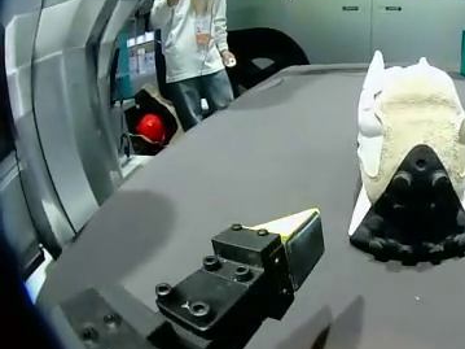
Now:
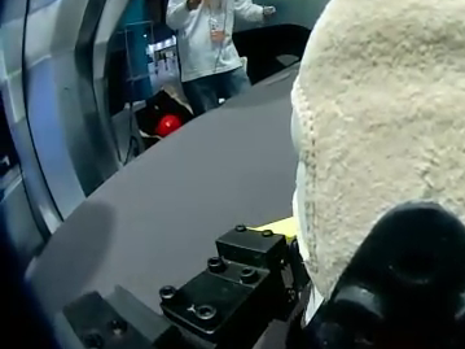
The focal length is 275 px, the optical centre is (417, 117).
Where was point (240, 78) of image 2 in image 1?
[222, 80]
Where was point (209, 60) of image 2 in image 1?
[194, 62]
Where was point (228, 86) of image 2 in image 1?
[210, 88]
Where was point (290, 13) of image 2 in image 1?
[268, 17]
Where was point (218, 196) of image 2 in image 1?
[262, 177]
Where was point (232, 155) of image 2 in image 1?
[259, 148]
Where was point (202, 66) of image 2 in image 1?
[188, 68]
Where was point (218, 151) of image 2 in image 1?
[245, 145]
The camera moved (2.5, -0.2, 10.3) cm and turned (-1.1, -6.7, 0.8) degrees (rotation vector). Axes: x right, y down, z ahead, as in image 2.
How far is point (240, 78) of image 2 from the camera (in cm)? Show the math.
Match in image 1: (222, 80)
Lens distortion: too large to triangulate
Depth by eye ≈ 134.5 cm
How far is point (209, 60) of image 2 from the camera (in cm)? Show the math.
Match in image 1: (194, 62)
Lens distortion: too large to triangulate
Depth by eye ≈ 114.4 cm
